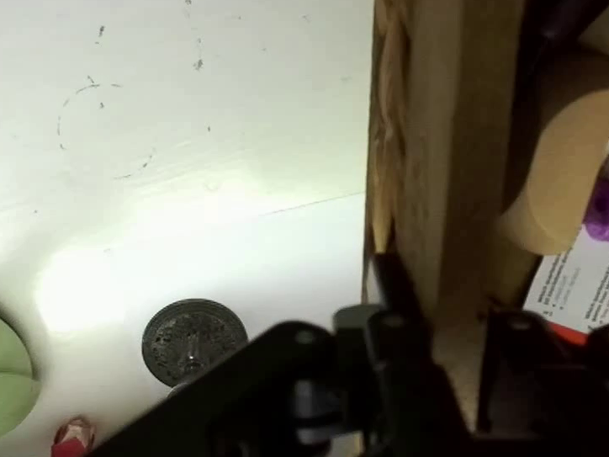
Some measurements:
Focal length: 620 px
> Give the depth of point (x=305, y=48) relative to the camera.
about 48.1 centimeters
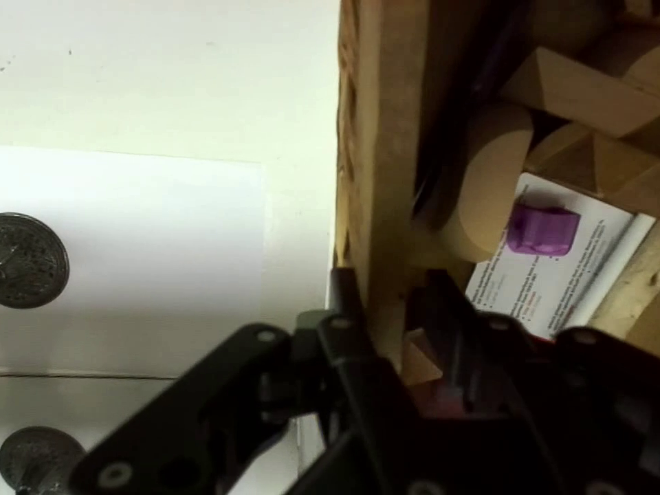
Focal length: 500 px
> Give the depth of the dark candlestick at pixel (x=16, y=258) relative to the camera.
about 44.3 centimeters
